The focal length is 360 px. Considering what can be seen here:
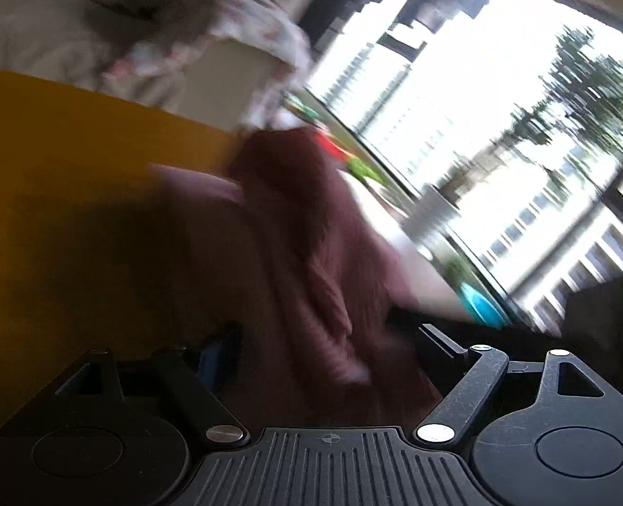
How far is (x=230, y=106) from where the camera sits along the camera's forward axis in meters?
0.843

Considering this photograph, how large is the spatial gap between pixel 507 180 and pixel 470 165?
26.0 centimetres

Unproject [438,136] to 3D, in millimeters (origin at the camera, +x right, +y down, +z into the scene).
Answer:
(942, -866, 2463)

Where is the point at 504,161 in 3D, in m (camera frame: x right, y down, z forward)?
(1.175, -0.560, 1.923)

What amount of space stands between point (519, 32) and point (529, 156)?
3.040 ft

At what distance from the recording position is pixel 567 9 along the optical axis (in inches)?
59.02

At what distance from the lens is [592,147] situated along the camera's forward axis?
152.4cm

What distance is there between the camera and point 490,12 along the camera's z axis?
1.896 m

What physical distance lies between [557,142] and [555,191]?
0.291m

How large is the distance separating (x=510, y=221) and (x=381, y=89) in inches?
67.74

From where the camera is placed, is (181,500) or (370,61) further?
(370,61)

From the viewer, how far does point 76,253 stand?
15.6 centimetres

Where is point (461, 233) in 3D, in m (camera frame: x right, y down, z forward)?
(0.976, -0.123, 2.208)

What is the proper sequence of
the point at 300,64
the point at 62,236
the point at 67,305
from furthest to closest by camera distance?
the point at 300,64
the point at 62,236
the point at 67,305

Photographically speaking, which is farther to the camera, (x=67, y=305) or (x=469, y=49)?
(x=469, y=49)

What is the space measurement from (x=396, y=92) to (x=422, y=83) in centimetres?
26.8

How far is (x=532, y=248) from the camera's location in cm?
186.6

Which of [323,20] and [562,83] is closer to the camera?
[323,20]

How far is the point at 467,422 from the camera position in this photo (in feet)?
0.207

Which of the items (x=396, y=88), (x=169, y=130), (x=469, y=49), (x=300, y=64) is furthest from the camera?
(x=396, y=88)

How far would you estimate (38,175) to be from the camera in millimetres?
169

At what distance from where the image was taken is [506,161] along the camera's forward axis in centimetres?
191.4

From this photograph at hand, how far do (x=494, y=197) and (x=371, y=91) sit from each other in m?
1.647
